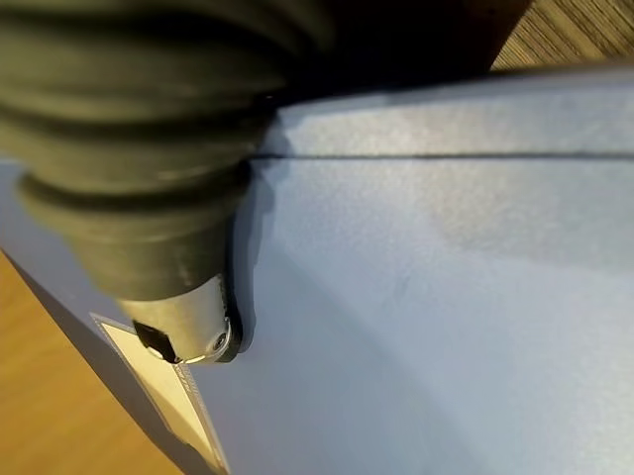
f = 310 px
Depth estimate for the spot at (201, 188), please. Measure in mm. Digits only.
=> 66
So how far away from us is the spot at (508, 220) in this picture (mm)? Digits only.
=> 48
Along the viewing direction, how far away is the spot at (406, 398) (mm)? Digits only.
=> 95
